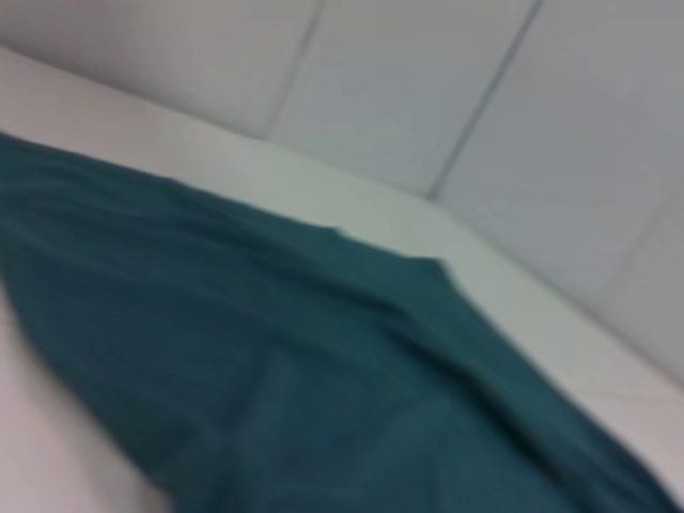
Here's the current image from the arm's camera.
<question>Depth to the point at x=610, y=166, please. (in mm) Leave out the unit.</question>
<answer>953</answer>
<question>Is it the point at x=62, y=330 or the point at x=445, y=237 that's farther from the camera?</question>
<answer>point at x=445, y=237</answer>
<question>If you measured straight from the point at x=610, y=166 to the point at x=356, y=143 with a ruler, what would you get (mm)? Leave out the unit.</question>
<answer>389</answer>
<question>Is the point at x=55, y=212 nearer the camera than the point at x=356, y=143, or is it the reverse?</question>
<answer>point at x=55, y=212</answer>
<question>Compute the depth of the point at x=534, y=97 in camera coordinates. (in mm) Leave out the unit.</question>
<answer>1068</answer>
